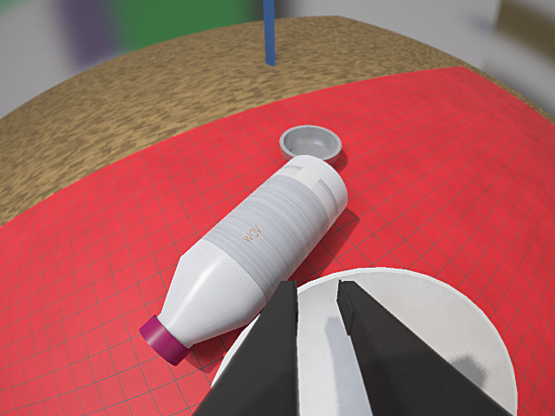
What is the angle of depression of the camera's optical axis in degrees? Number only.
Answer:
49
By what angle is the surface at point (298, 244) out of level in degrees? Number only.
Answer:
62
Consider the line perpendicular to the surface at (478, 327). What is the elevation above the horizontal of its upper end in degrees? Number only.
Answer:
23
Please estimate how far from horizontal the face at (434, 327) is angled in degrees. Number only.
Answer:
44
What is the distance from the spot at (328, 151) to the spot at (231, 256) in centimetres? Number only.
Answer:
18
